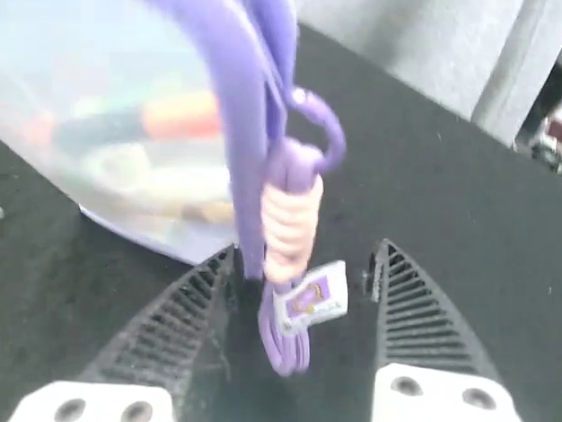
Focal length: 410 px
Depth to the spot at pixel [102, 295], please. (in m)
0.235 m.
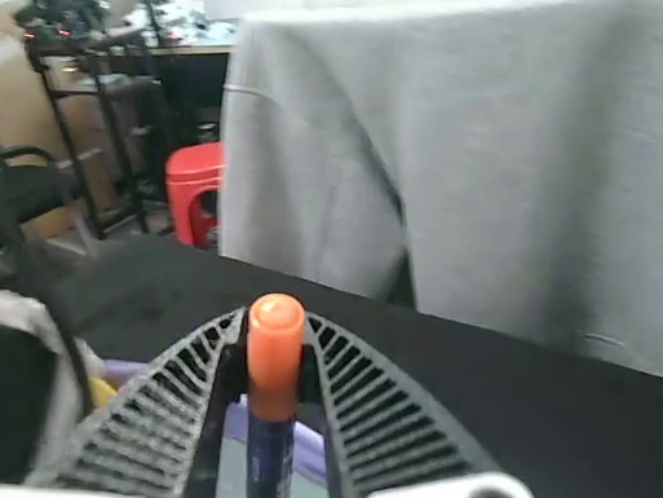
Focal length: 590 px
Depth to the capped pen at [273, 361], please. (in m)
0.121 m.
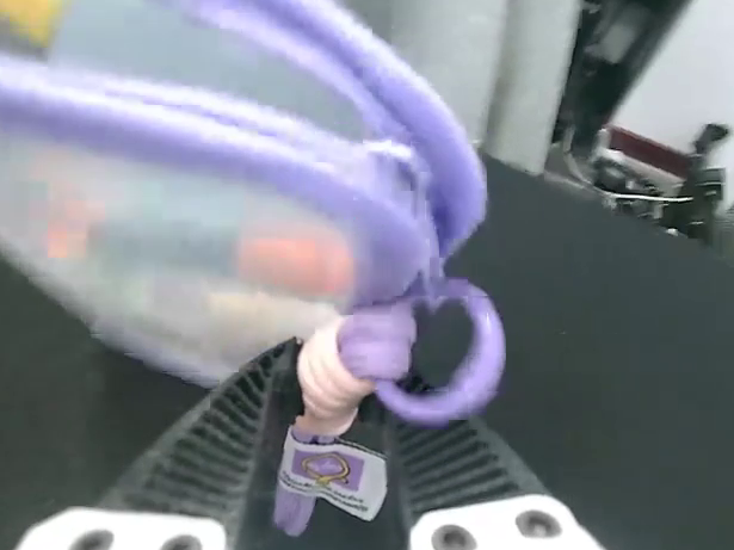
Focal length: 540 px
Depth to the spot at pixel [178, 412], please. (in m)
0.249 m.
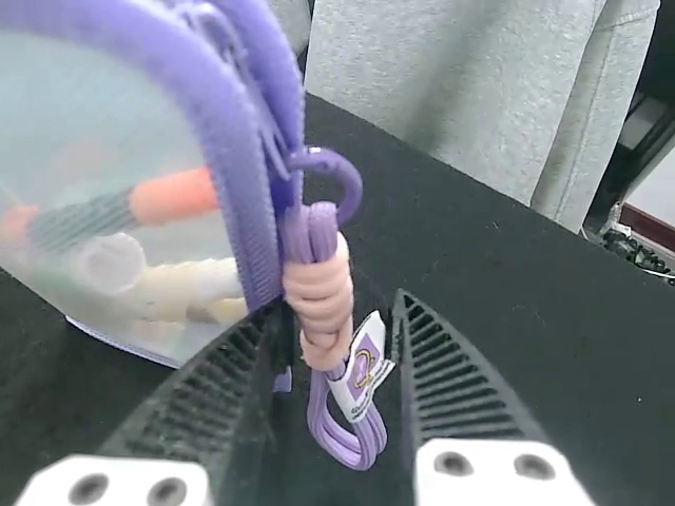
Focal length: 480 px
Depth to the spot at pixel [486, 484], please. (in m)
0.073 m.
